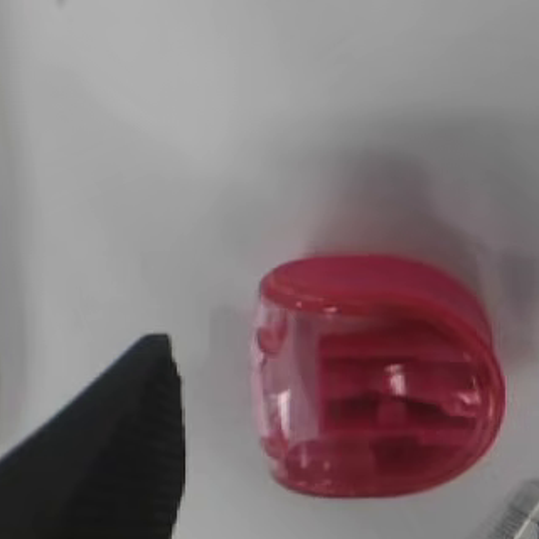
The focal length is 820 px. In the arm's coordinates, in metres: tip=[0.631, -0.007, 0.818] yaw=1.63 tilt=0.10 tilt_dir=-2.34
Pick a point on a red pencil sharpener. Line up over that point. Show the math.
Red pencil sharpener: at (378, 381)
Where the gripper would land: (366, 331)
Offset right in the picture ≈ 0.002 m
Offset up in the picture ≈ -0.009 m
Picture right, in the arm's axes = (cos(yaw), sin(yaw)) = (cos(1.63), sin(1.63)) = (-0.059, 0.998)
Picture up, in the arm's axes = (-sin(yaw), cos(yaw)) = (-0.998, -0.059)
Move = offset right × picture right + offset up × picture up = 0.002 × (-0.059, 0.998) + (-0.009) × (-0.998, -0.059) = (0.009, 0.003) m
Goal = tip + move = (0.631, -0.007) + (0.009, 0.003) = (0.640, -0.004) m
Length of the move = √(0.009² + 0.003²) = 0.009 m
Lined up to begin with (within 0.02 m)? 0.009 < 0.02, so yes
